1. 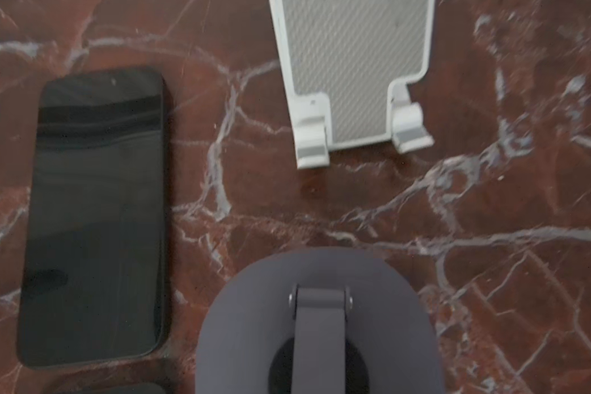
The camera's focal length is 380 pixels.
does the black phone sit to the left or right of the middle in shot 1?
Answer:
Left.
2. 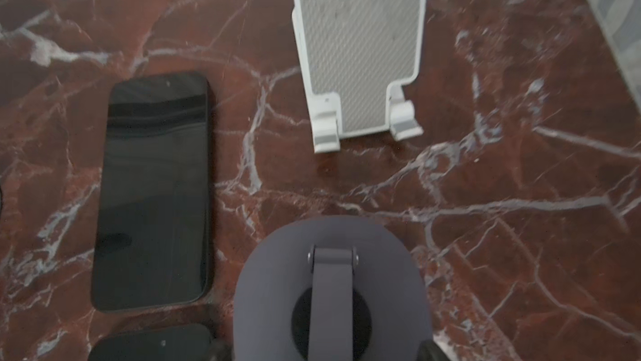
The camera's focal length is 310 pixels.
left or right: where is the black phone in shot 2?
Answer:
Left.
